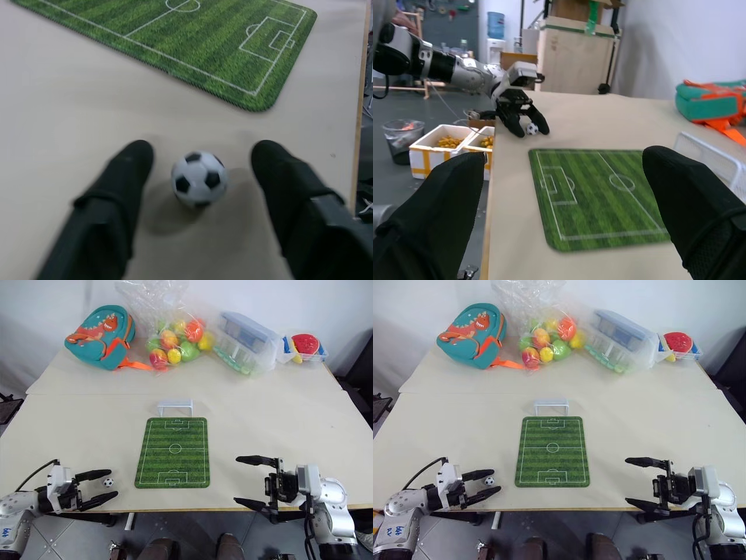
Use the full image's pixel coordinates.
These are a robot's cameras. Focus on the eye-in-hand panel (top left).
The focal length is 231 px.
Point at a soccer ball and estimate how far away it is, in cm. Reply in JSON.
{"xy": [199, 178], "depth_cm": 9.3}
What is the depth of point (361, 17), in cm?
24.1
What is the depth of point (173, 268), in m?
0.079
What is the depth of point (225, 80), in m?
0.152
